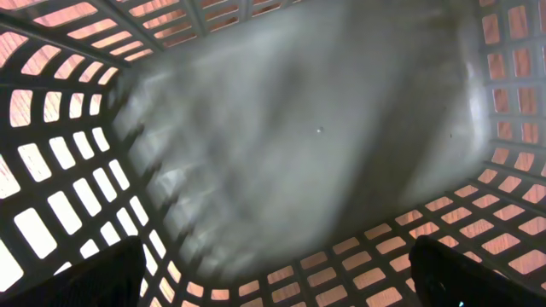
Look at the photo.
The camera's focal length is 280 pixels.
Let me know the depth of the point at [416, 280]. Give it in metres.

0.087

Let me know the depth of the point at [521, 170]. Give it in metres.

0.267

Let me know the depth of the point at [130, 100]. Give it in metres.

0.241

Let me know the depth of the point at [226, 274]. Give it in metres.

0.292

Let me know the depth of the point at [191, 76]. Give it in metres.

0.246

